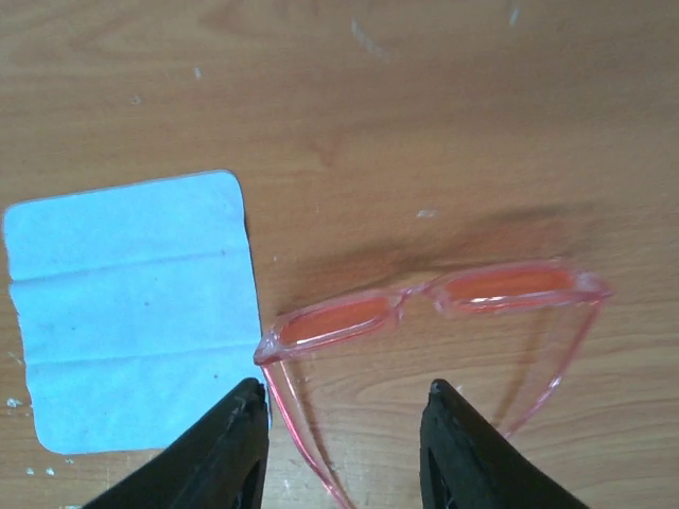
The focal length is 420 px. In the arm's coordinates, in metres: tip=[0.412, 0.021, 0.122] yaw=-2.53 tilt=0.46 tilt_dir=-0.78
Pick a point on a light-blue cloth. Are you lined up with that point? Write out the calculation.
Light-blue cloth: at (133, 294)
Spot straight below the gripper: (367, 312)
Error right in the image ≈ -0.124 m
Error up in the image ≈ 0.008 m
Image right, in the arm's axes = (cos(yaw), sin(yaw)) = (cos(-2.53), sin(-2.53)) = (-0.819, -0.574)
Image up, in the arm's axes = (-sin(yaw), cos(yaw)) = (0.574, -0.819)
Move = error right × image right + error up × image up = -0.124 × (-0.819, -0.574) + 0.008 × (0.574, -0.819) = (0.106, 0.065) m
New position = tip + move = (0.412, 0.021) + (0.106, 0.065) = (0.518, 0.086) m
Length of the move = √(0.106² + 0.065²) = 0.124 m
Lined up (within 0.02 m)? 0.124 ≥ 0.02, so no
